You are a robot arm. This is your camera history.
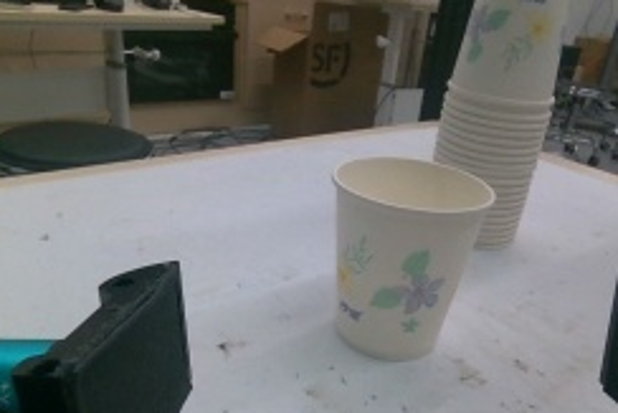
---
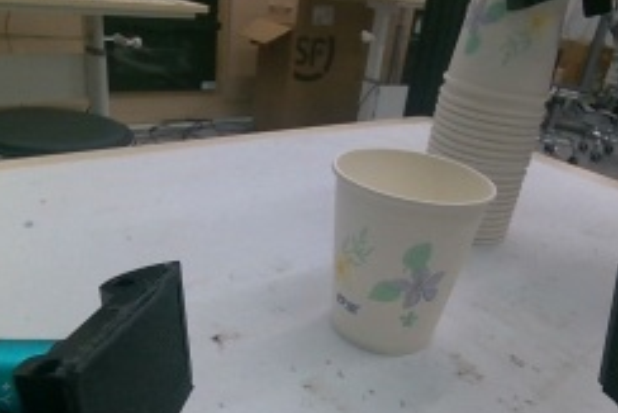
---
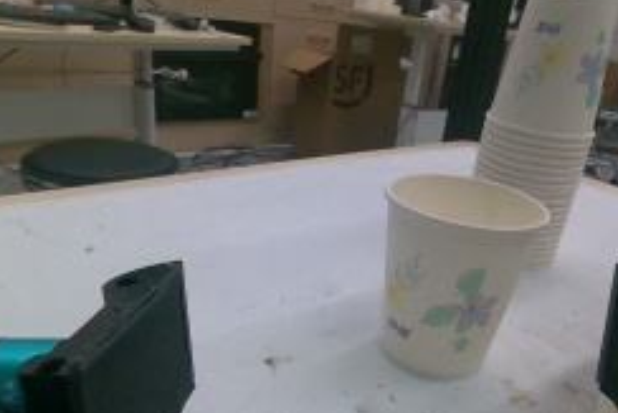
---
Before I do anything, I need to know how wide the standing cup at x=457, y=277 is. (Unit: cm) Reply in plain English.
The standing cup at x=457, y=277 has a width of 5.7 cm.
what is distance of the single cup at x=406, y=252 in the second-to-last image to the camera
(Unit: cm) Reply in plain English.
The z-distance from the camera to the single cup at x=406, y=252 in the second-to-last image is 22.9 cm.
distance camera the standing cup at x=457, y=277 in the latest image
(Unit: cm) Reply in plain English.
The distance between the lens and the standing cup at x=457, y=277 in the latest image is 22.9 cm.
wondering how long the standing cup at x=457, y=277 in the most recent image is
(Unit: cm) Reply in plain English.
Taking its longest dimension, the standing cup at x=457, y=277 in the most recent image measures about 9.9 cm.
